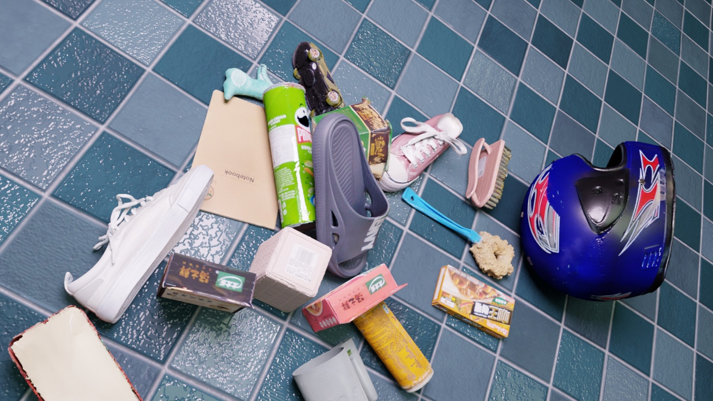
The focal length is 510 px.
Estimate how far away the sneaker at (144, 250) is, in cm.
68.7
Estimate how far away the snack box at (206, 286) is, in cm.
67.5
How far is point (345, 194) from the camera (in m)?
0.72
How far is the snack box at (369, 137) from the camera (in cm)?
83.9
